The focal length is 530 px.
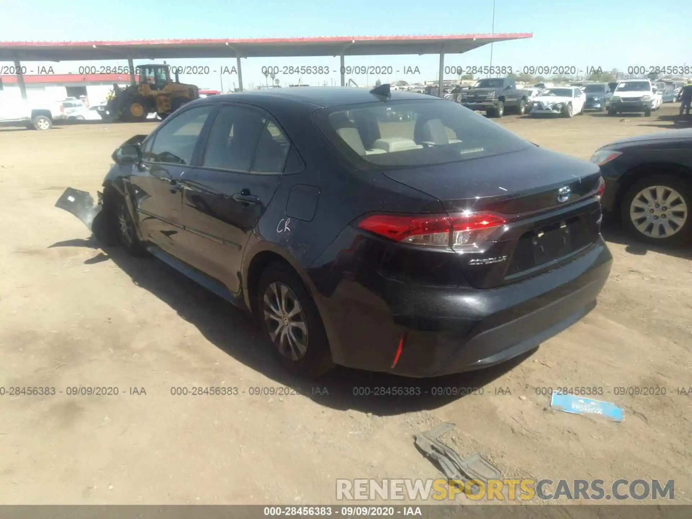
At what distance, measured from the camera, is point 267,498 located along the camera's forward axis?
241 centimetres

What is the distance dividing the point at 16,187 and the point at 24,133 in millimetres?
18090

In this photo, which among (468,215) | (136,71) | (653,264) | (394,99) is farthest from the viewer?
(136,71)

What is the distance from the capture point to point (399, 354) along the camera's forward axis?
8.57ft

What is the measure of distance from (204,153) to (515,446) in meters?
2.81

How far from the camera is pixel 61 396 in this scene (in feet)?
10.6

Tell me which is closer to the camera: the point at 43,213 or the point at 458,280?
the point at 458,280

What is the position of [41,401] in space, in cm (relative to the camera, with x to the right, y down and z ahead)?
(-183, 85, 318)

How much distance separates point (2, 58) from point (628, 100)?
40556 millimetres

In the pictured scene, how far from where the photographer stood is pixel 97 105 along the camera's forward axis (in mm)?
38656

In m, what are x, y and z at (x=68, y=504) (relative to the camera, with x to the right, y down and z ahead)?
(-1.26, 1.11, 2.40)

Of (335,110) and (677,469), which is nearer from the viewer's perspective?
(677,469)

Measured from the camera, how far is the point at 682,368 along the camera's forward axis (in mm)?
3297

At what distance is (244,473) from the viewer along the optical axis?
8.39 feet

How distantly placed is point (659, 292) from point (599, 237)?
1.55 m

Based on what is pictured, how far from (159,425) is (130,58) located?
38.4m

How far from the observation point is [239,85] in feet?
123

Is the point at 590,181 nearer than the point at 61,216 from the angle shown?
Yes

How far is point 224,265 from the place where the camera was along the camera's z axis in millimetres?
3674

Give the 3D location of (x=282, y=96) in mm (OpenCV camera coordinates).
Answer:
(-419, -1071, 3492)

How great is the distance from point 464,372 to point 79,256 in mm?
4534

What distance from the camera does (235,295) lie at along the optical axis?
366 cm

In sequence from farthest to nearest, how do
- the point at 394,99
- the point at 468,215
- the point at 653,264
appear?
1. the point at 653,264
2. the point at 394,99
3. the point at 468,215
